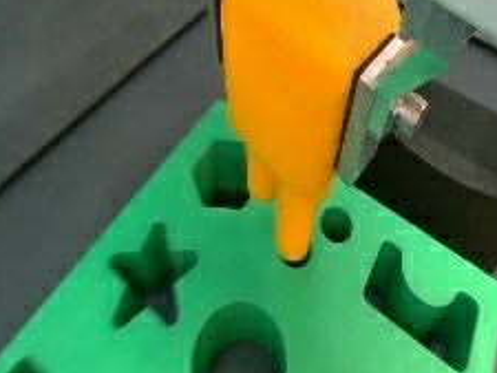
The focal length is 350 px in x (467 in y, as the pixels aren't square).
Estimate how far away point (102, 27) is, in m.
0.37
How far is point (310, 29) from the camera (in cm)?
11.6
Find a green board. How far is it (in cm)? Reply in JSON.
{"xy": [387, 336], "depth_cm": 19.8}
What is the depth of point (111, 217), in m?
0.29
